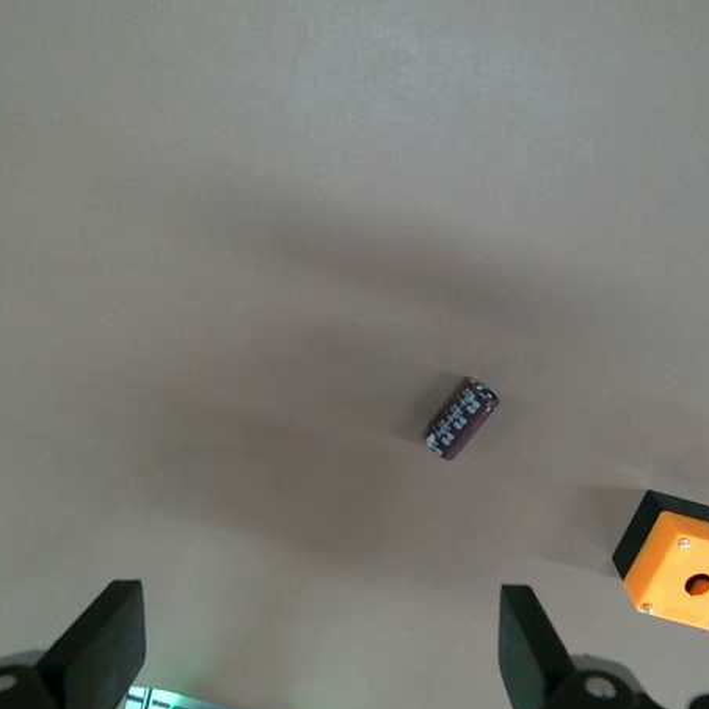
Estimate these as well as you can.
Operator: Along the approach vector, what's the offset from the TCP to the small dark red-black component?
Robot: 0.299m
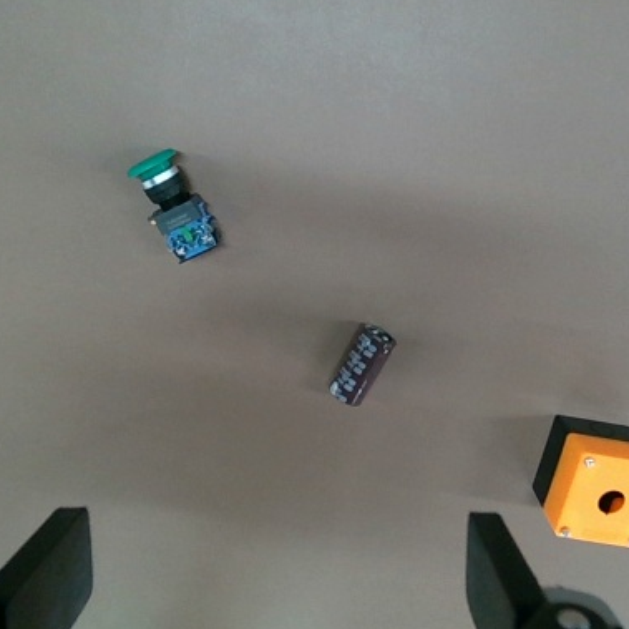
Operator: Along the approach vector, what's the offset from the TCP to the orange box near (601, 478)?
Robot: 0.318m
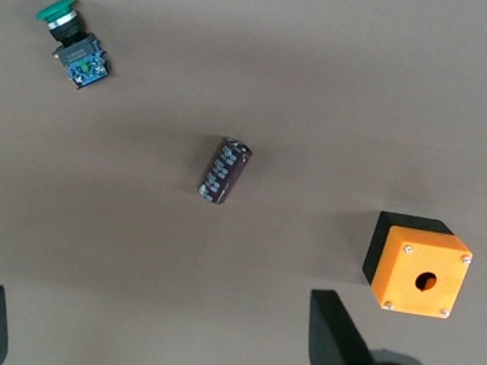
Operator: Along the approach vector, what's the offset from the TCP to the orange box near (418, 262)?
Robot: 0.318m
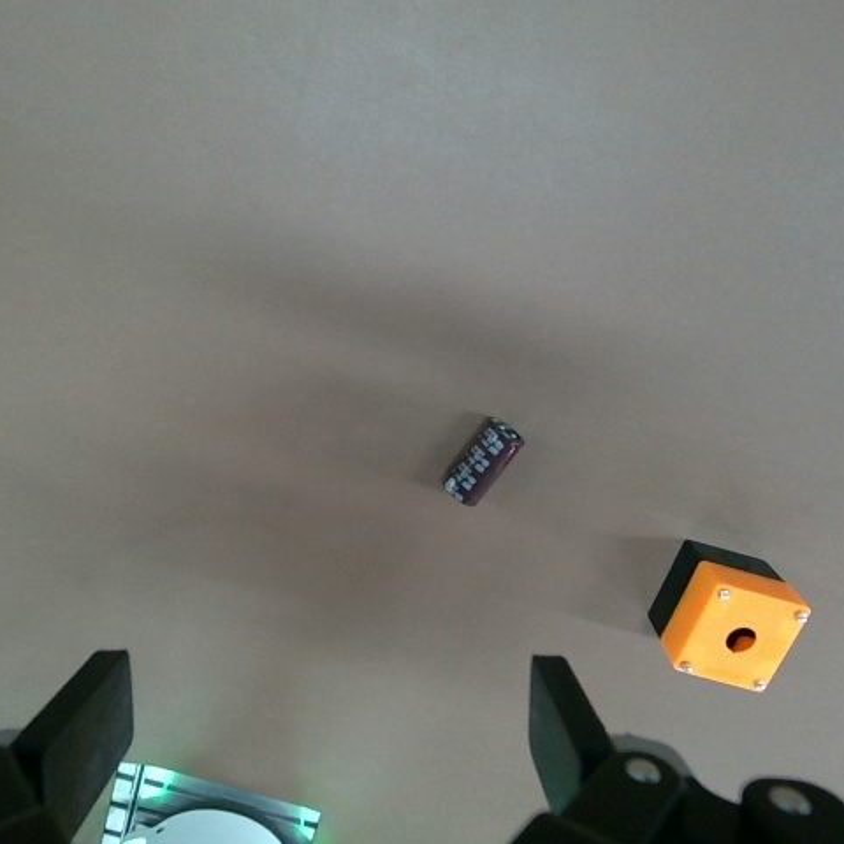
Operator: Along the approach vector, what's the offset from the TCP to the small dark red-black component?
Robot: 0.318m
